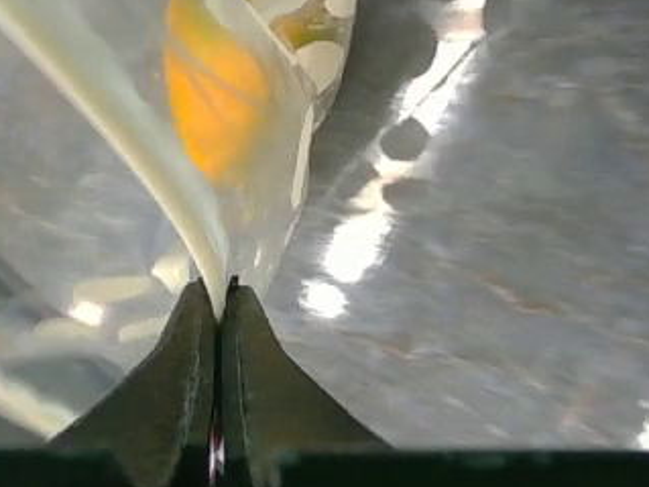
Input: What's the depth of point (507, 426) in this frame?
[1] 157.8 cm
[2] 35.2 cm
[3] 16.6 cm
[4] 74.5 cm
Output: 2
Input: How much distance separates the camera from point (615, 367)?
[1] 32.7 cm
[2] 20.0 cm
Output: 1
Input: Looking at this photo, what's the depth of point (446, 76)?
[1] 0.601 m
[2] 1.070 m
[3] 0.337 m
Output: 3
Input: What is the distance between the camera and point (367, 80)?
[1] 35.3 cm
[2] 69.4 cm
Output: 1
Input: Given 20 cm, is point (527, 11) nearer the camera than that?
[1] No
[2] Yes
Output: 1
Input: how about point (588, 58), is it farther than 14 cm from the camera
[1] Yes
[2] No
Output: 1
